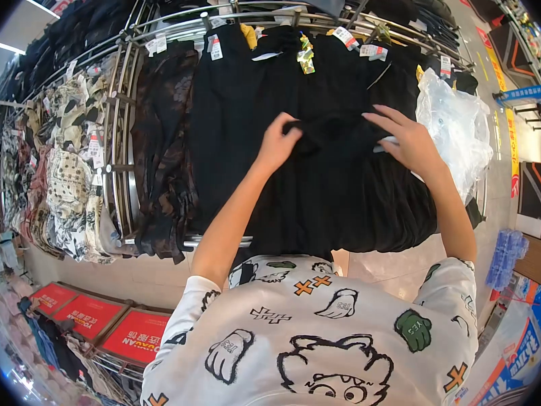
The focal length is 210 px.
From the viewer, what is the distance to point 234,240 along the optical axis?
0.375 m

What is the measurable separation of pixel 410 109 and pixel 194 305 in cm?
77.3

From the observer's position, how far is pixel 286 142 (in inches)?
15.62

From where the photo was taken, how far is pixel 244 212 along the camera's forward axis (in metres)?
0.386

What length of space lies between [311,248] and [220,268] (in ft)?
0.929

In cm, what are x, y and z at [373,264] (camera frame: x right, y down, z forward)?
(84.7, 50.8, 151.2)

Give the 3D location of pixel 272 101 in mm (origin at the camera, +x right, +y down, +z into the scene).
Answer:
(5, -288, 542)

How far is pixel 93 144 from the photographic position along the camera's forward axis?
0.470 m

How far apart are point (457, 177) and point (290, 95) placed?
67.8 cm

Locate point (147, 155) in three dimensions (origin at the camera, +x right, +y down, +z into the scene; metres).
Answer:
(-0.402, -0.155, 0.583)

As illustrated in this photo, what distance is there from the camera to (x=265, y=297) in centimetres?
34.5

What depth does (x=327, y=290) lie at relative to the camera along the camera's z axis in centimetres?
34.2

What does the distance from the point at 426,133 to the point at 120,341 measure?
1801mm

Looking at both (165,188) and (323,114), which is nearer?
(323,114)

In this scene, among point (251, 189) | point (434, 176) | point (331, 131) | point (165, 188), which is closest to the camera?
point (434, 176)

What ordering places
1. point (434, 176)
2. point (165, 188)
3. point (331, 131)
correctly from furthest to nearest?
1. point (165, 188)
2. point (331, 131)
3. point (434, 176)

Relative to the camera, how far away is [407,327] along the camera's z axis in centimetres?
19.8

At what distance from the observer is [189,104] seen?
22.84 inches

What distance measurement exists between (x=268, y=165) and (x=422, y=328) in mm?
384

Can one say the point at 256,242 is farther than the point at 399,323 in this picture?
Yes

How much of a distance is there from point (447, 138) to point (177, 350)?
0.922 m

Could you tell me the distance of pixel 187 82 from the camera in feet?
1.820

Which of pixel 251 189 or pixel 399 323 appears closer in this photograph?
pixel 399 323
